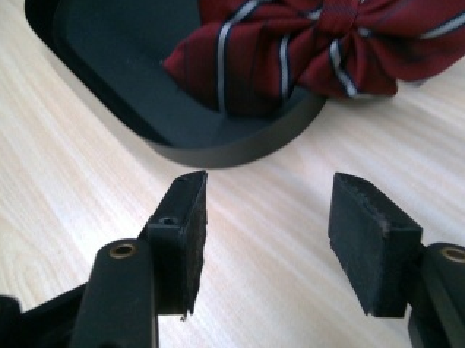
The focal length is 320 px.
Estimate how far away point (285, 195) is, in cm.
18.3
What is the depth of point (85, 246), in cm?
20.5
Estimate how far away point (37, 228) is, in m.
0.220
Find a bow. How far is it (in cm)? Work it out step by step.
Pixel: (338, 46)
Edges: (170, 56), (461, 56)
Span in pixels = 461 - 170 = 291 px
Actual span ≈ 14.3 cm
Depth = focal length * actual span / span in pixels = 320 * 14.3 / 291 = 15.7 cm
